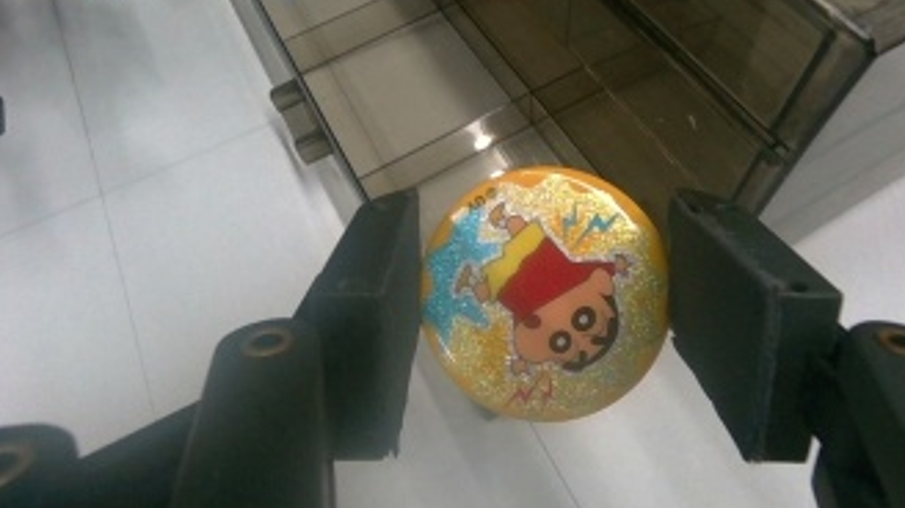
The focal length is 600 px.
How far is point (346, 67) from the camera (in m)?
0.24
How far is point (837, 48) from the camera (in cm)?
9.8
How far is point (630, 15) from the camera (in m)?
0.15
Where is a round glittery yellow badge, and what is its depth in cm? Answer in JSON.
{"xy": [544, 280], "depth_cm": 8.6}
